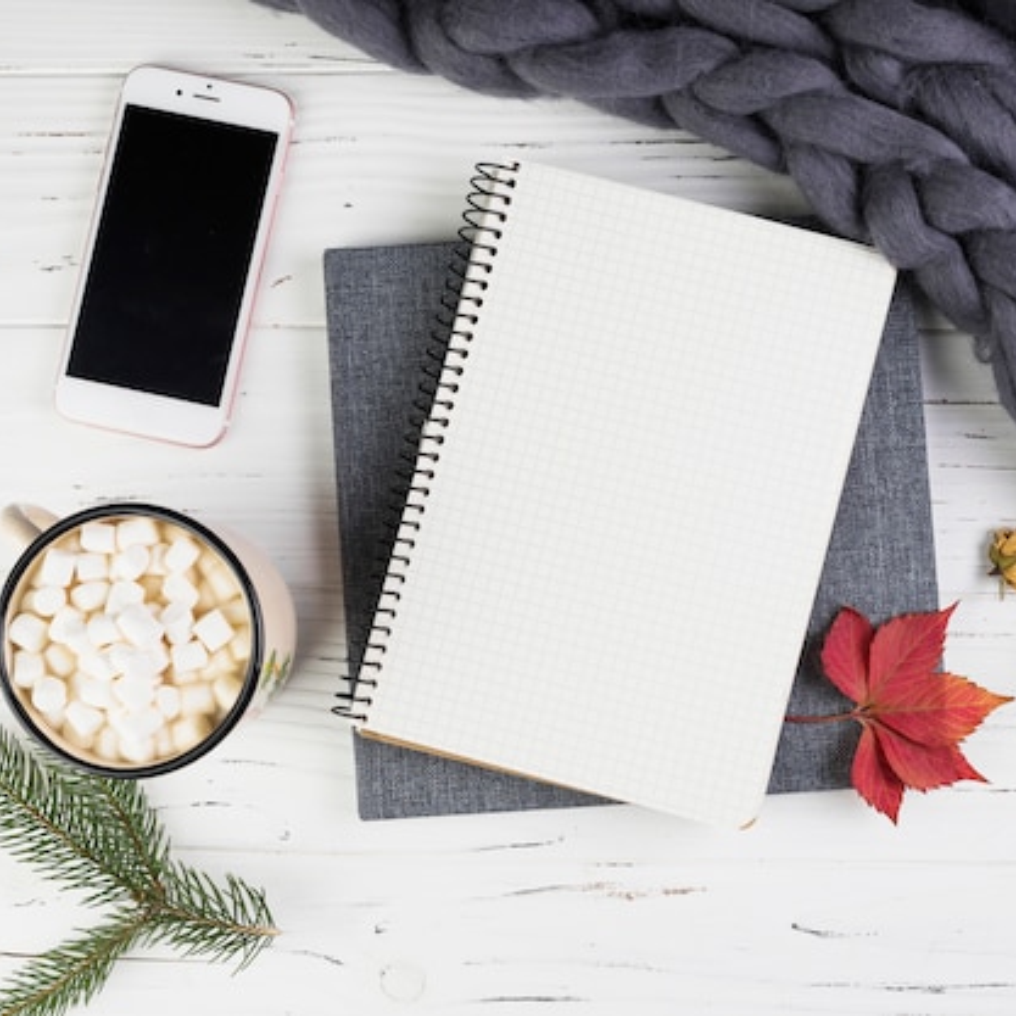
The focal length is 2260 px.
- From the gray fabric notebook at <378, 488>, how far is the metal spiral binding at <432, 408>? Tell me briefly.
- My estimate is 1.5 inches.
- How far away does the white grid paper page at <634, 495> sit from the point where this was shot? Tell me briefly.
- I'd estimate 32.2 inches.
- How much distance separates the camera from the metal spiral binding at <432, 408>? Tell me briefly.
- 32.6 inches, roughly.
